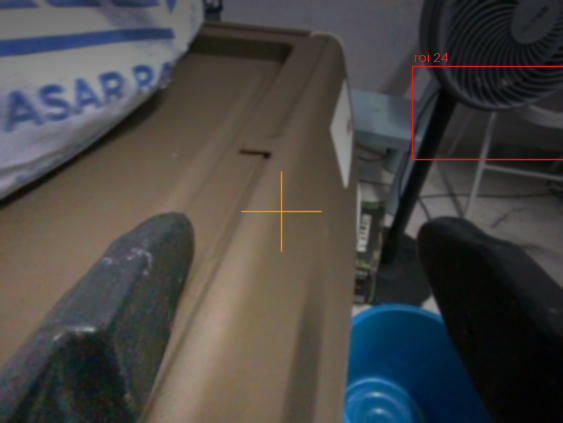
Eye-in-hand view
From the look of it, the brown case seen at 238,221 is 13 centimetres from the camera.
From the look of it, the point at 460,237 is 8 centimetres from the camera.
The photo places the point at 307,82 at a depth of 22 centimetres.
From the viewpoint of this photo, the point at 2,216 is 16 centimetres away.
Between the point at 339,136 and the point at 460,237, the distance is 17 centimetres.
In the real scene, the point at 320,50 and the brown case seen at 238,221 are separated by 18 centimetres, point to point.
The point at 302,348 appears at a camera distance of 15 centimetres.
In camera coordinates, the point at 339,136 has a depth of 25 centimetres.
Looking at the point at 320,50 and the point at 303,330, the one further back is the point at 320,50.
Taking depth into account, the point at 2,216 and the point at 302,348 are 14 centimetres apart.
